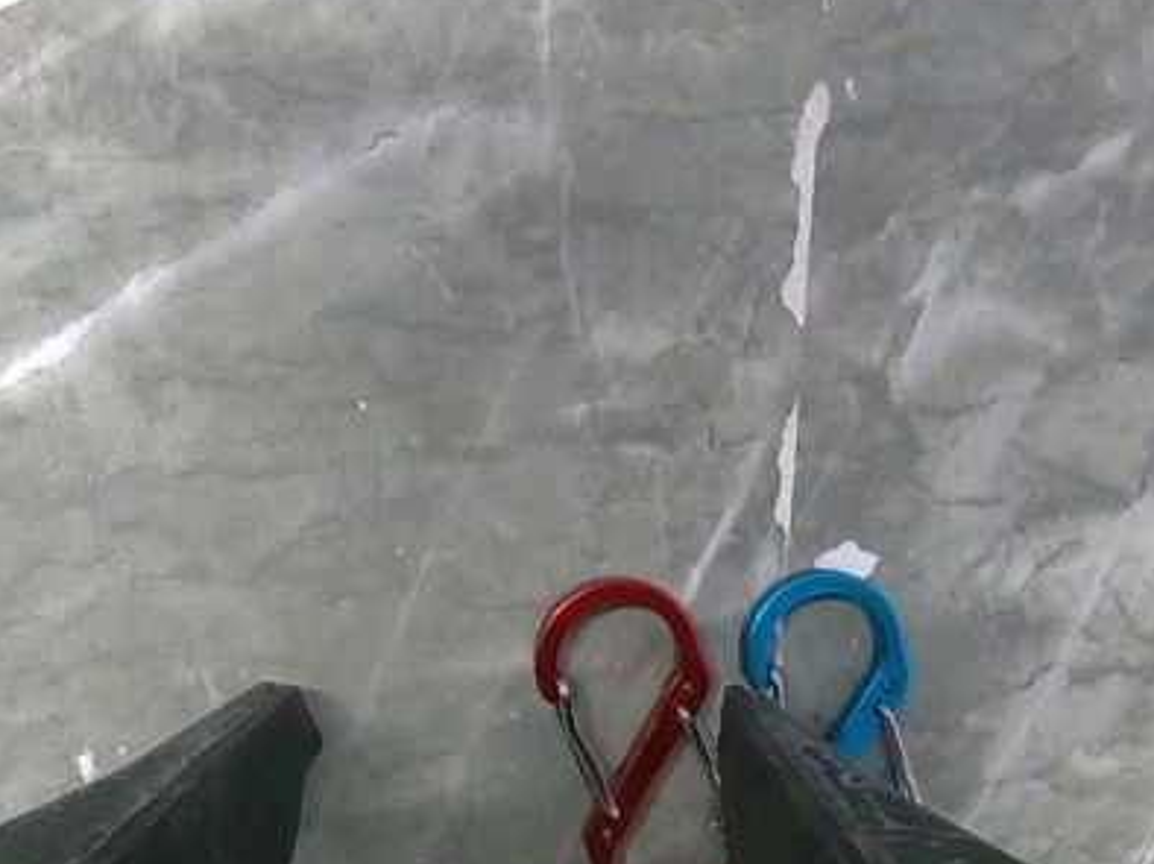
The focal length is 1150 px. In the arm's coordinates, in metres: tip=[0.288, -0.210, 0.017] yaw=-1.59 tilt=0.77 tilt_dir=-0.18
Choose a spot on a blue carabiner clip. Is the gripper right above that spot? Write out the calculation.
Blue carabiner clip: pixel (827, 663)
Where the gripper would land: (557, 710)
Offset right in the picture ≈ 0.038 m
Offset up in the picture ≈ 0.005 m
Picture right, in the arm's axes = (cos(yaw), sin(yaw)) = (cos(-1.59), sin(-1.59)) = (-0.019, -1.000)
Picture up, in the arm's axes = (-sin(yaw), cos(yaw)) = (1.000, -0.019)
Move = offset right × picture right + offset up × picture up = 0.038 × (-0.019, -1.000) + 0.005 × (1.000, -0.019) = (0.004, -0.038) m
New position = tip + move = (0.288, -0.210) + (0.004, -0.038) = (0.292, -0.248) m
Distance to move = √(0.004² + (-0.038)²) = 0.038 m
Lined up (within 0.02 m)? 0.038 ≥ 0.02, so no
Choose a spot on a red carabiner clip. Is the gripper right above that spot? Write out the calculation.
Red carabiner clip: pixel (637, 754)
Where the gripper would land: (557, 710)
Offset right in the picture ≈ 0.010 m
Offset up in the picture ≈ -0.006 m
Picture right, in the arm's axes = (cos(yaw), sin(yaw)) = (cos(-1.59), sin(-1.59)) = (-0.019, -1.000)
Picture up, in the arm's axes = (-sin(yaw), cos(yaw)) = (1.000, -0.019)
Move = offset right × picture right + offset up × picture up = 0.010 × (-0.019, -1.000) + (-0.006) × (1.000, -0.019) = (-0.006, -0.010) m
New position = tip + move = (0.288, -0.210) + (-0.006, -0.010) = (0.282, -0.220) m
Distance to move = √((-0.006)² + (-0.010)²) = 0.012 m
Lined up (within 0.02 m)? 0.012 < 0.02, so yes
